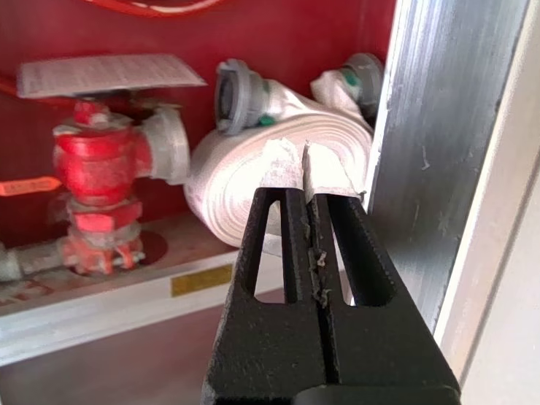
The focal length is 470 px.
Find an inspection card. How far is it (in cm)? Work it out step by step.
Pixel: (106, 74)
Endpoints: (16, 81), (191, 68)
Size in pixels = √((191 - 16)² + (81 - 68)²) = 175 px
Physical size ≈ 20.1 cm
Depth = focal length · physical size / size in pixels = 470 · 20.1 / 175 = 54.0 cm
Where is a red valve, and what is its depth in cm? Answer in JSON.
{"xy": [98, 163], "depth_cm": 58.5}
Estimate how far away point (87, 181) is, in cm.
59.0
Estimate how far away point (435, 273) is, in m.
0.659
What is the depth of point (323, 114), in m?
0.713
